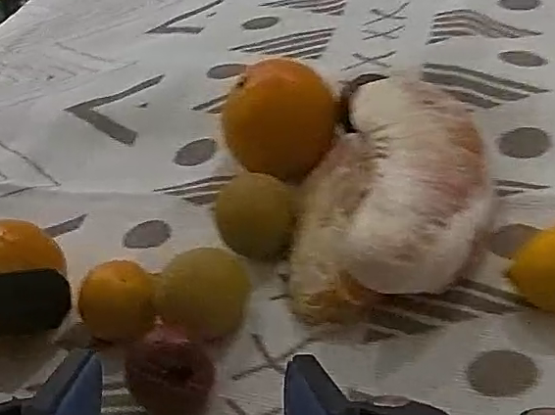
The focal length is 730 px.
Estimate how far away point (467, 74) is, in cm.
25.9
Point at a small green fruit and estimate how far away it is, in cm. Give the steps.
Position in the image: (254, 211)
Edges: (214, 207), (294, 223)
Apparent size = √((294 − 214)² + (223 − 207)²) = 82 px
Physical size ≈ 2.6 cm
Depth = focal length × physical size ÷ apparent size = 730 × 2.6 ÷ 82 = 23.1 cm
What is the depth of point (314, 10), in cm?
34.9
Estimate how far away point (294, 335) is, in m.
0.20
